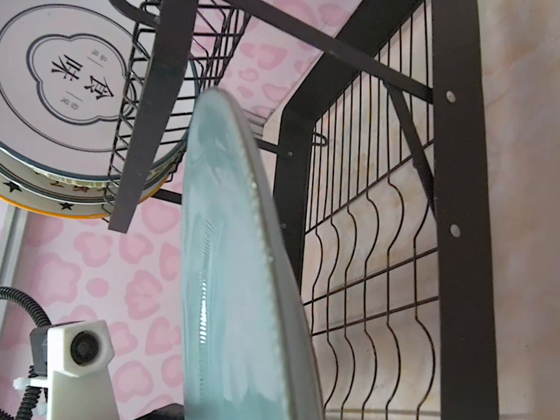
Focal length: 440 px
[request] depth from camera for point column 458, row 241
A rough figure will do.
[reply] Seen from the camera, point column 458, row 241 lies at a depth of 0.27 metres.
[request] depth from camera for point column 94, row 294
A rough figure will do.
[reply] Seen from the camera, point column 94, row 294 lies at a depth of 0.79 metres.
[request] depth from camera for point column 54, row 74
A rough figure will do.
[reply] Seen from the camera, point column 54, row 74 lies at a depth of 0.40 metres.
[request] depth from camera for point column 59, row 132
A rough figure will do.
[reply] Seen from the camera, point column 59, row 132 lies at a depth of 0.38 metres.
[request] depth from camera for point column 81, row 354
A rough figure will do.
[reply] Seen from the camera, point column 81, row 354 lies at a depth of 0.28 metres.
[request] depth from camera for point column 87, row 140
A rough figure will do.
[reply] Seen from the camera, point column 87, row 140 lies at a depth of 0.39 metres.
